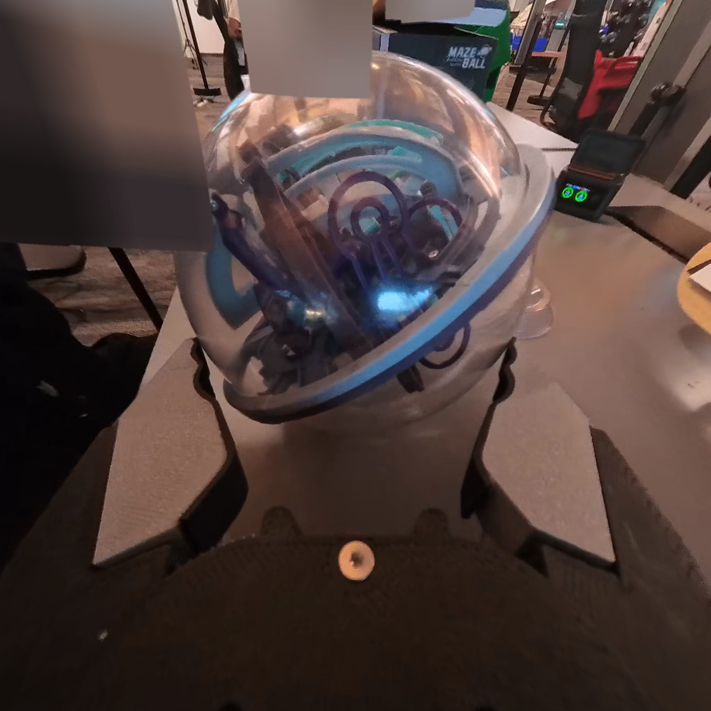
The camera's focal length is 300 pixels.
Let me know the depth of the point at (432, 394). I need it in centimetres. around 10.5 cm
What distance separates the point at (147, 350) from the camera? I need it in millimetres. around 427 mm
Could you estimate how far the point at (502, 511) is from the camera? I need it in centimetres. around 6.3 cm
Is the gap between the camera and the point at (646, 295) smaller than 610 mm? yes
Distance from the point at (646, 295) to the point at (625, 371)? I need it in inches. around 5.4 in
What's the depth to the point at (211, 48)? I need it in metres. around 4.173 m
